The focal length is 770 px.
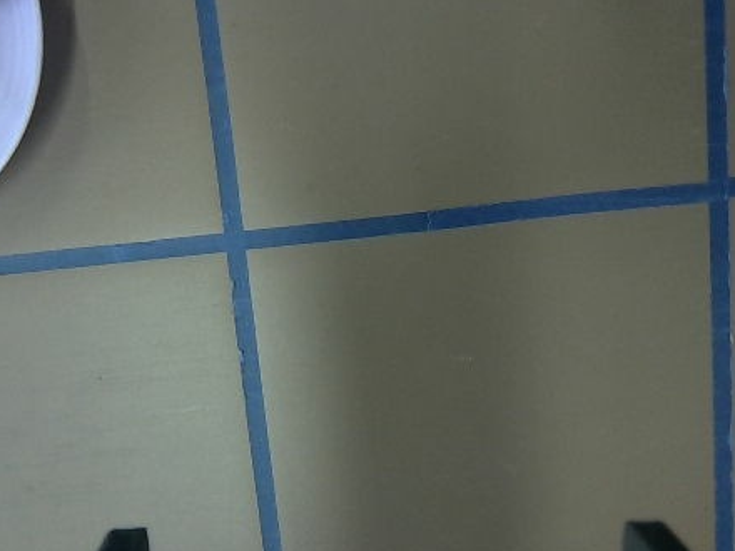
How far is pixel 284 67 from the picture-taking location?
0.370 metres

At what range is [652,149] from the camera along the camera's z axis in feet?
1.252

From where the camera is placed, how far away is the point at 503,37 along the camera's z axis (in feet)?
1.216

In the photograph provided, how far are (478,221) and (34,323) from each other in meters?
0.233

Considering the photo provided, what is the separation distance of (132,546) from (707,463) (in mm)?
356

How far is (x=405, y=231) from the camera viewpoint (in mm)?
386

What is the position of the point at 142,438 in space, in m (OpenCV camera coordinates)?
(-0.118, 0.086, 0.403)

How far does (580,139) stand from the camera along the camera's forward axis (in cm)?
38.0

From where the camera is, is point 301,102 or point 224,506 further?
point 224,506

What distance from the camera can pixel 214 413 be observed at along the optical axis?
0.402 meters

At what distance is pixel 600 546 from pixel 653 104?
231 millimetres

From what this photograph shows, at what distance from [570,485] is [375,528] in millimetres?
105

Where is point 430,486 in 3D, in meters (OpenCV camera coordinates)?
(0.033, 0.111, 0.411)

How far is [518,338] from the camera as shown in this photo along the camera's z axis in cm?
39.8

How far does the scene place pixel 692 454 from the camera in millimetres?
411

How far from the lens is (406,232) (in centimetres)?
38.7

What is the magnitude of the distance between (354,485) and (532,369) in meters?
0.110

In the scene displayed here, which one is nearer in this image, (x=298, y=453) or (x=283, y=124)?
(x=283, y=124)

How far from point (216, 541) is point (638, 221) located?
276 mm

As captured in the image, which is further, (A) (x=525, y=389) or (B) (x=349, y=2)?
(A) (x=525, y=389)

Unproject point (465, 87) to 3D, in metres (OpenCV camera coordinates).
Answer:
(0.047, -0.091, 0.374)
